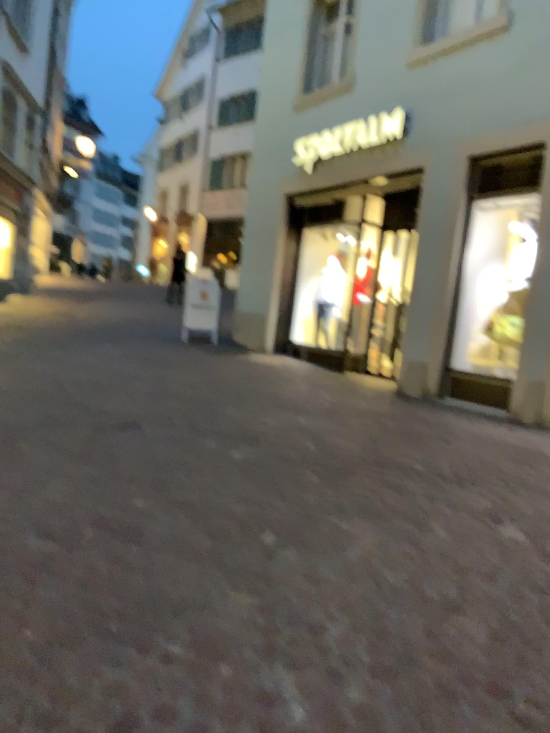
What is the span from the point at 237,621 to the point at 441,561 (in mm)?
1026

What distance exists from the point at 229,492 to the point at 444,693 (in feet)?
5.84

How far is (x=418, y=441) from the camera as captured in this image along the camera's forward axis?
4629mm

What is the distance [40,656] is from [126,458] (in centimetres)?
198

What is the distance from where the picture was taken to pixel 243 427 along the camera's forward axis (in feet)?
15.4

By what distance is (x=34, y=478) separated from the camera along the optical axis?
3574 mm

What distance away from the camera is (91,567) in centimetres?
257

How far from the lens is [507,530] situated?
3.09m

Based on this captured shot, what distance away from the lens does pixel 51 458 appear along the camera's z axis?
3.92 metres

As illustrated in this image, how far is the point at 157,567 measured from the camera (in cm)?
260

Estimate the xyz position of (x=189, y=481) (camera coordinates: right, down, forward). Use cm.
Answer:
(-50, 72, 360)

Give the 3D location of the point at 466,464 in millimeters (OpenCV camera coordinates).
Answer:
(1303, 712, 4145)

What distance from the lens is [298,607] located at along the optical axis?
2.32 metres

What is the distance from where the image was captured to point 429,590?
8.19 feet

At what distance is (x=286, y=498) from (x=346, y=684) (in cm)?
153

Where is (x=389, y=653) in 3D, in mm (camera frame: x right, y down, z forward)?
(391, 995, 2074)

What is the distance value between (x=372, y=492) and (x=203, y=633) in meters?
1.63
